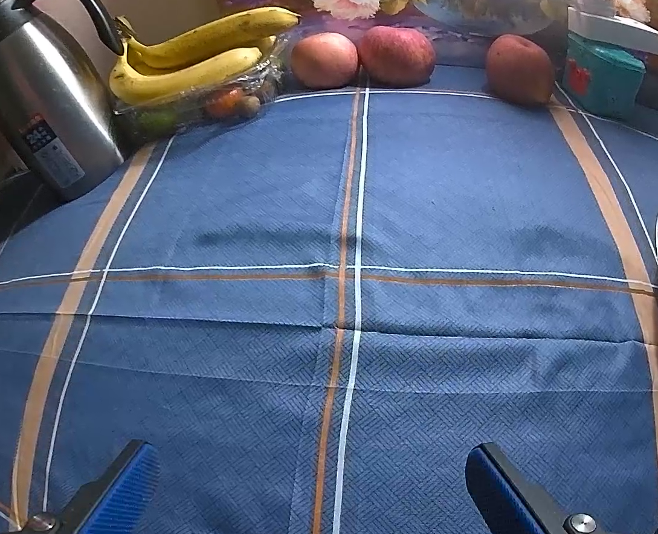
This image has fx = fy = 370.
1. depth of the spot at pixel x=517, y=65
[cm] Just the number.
29.3
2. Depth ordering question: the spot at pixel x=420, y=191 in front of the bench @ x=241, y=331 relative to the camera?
No
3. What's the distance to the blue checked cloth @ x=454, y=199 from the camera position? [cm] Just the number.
25.5
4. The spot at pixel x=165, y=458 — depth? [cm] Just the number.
17.2
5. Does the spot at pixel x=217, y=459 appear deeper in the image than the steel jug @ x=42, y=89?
No
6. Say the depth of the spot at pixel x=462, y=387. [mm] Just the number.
177
